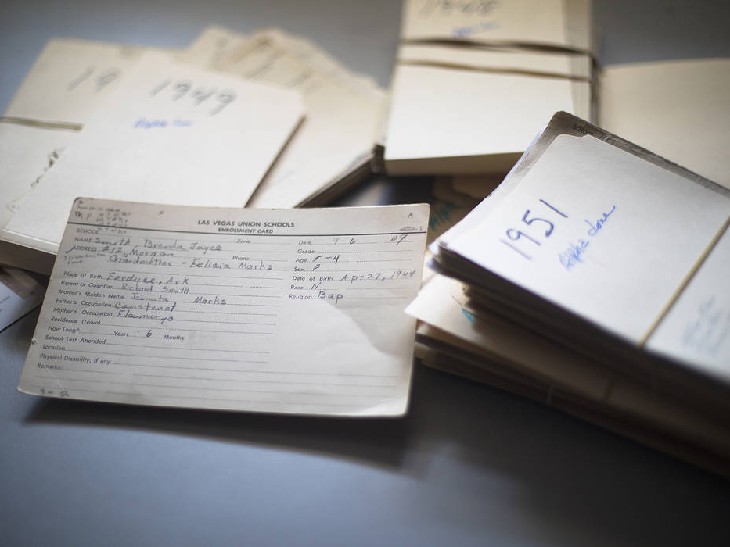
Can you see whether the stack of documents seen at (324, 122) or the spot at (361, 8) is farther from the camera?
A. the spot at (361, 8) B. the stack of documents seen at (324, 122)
A.
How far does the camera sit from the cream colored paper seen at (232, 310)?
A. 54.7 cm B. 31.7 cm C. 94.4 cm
B.
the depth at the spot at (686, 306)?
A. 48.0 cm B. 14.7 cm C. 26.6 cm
C.
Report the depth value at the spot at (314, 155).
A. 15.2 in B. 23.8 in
A.
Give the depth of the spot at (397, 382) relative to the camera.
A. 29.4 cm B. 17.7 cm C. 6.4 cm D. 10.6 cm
A.
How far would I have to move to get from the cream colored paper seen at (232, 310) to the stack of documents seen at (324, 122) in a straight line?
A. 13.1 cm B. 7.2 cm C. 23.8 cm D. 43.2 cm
A.
